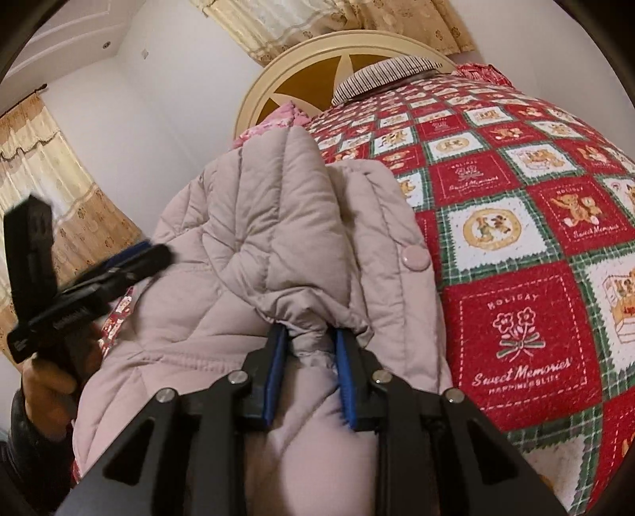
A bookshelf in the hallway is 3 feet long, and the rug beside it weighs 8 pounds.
If I drew a straight line from the round pink snap button at (x=413, y=254) to the spot at (x=118, y=248), how long would it be? 1908 millimetres
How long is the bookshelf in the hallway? 3 feet
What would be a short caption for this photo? Grippers holding a puffer jacket
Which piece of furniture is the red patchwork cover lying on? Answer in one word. Bed
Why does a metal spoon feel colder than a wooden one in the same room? Metal conducts heat away from your hand faster than wood does.
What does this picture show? Black gripper jaws hold a pale quilted jacket beside a bed with a red patterned cover, while a hand holds another device at the left.
